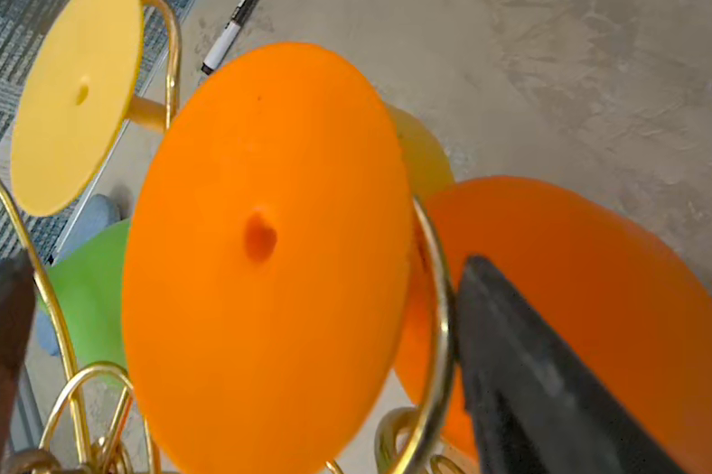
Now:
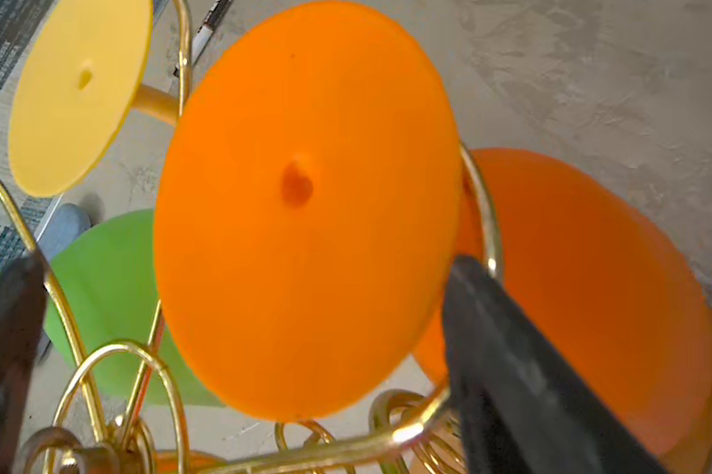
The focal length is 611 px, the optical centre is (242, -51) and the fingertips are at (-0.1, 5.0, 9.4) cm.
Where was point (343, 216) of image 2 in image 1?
[301, 274]
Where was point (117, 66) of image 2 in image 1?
[111, 83]
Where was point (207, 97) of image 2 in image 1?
[179, 134]
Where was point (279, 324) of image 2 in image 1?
[242, 381]
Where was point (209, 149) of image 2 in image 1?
[177, 191]
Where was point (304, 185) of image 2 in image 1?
[267, 238]
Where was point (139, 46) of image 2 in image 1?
[131, 65]
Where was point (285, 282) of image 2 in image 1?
[251, 336]
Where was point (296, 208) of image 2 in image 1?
[259, 261]
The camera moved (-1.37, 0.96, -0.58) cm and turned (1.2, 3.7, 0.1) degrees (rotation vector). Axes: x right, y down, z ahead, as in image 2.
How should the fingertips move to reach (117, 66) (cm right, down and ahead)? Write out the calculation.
Same point in image 1: (111, 83)
Lens distortion: small
With the camera's turn undone = (111, 83) rotated by (-1.2, -3.7, -0.1) degrees = (69, 99)
Shift in x = 69 - 117 = -48 px
Pixels from centre = 69 - 242 = -173 px
Depth = (focal length * move right - pixels from centre * move ahead) / shift = (611 * (-1.37) - (-173) * (-0.58)) / (-48) = (-837.07 - 100.34) / (-48) = -937.41 / (-48) = 19.5 cm
Right of the camera ~ -4.0 cm
Down from the camera ~ 3.5 cm
Offset = (right, down, depth) - fingertips = (-4.0, 3.5, 19.5) - (-0.1, 5.0, 9.4) = (-3.9, -1.5, 10.1) cm
Would the fingertips close on that exact spot? no
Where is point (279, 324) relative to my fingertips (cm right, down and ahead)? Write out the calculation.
Same point in image 1: (242, 381)
Lens distortion: small
With the camera's turn undone = (242, 381) rotated by (-1.2, -3.7, -0.1) degrees = (203, 401)
Shift in y = 401 - 324 = 77 px
Pixels from centre = 401 - (-51) = 452 px
Depth = (focal length * move down - pixels from centre * move ahead) / shift = (611 * 0.96 - 452 * (-0.58)) / 77 = (586.56 - (-262.16)) / 77 = 848.72 / 77 = 11.0 cm
Right of the camera ~ 0.7 cm
Down from the camera ~ 6.3 cm
Offset = (right, down, depth) - fingertips = (0.7, 6.3, 11.0) - (-0.1, 5.0, 9.4) = (0.8, 1.3, 1.6) cm
Would the fingertips close on that exact spot? no
